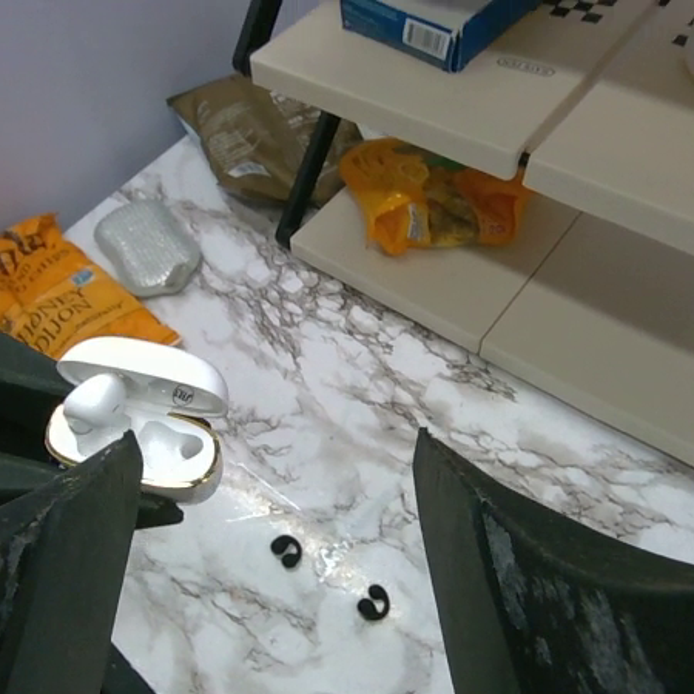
**How wide is the white earbud @ (91, 407), for grasping purposes (inches)?**
Close to 0.7 inches.

**What's the length of the vector from the white charging case @ (175, 389) to the white earbud @ (91, 407) (inches)?**
Roughly 0.9 inches in a straight line.

